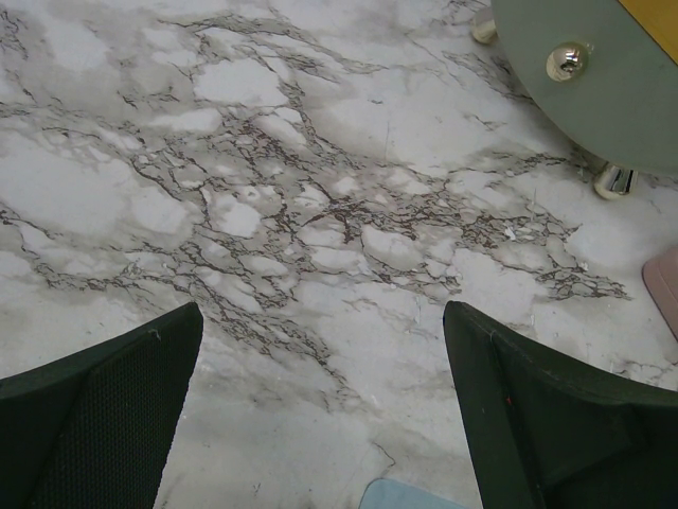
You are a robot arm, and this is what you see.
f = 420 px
The approach depth from the fingertips to the pink case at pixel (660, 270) is about 9.1 cm.
By my estimate, the light blue cloth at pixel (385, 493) is 20.4 cm from the camera.
For the fingers to line up with the light blue cloth, the hand should shift 2.8 cm right.
The left/right gap between the gripper fingers and the pink case measures 22.5 cm right.
